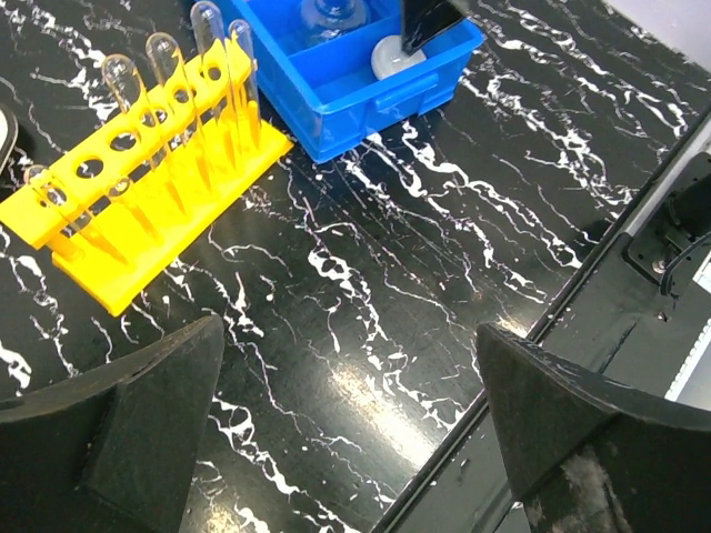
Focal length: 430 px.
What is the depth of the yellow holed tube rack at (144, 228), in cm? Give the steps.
True size ≈ 11.4 cm
Edges: (109, 122), (208, 224)
Size in pixels = sqrt((208 - 109)^2 + (224 - 122)^2) = 142 px
Distance from the camera = focal length * true size / size in pixels = 430 * 11.4 / 142 = 34.5 cm
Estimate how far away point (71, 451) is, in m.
0.067
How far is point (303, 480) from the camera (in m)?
0.345
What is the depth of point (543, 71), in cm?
54.0
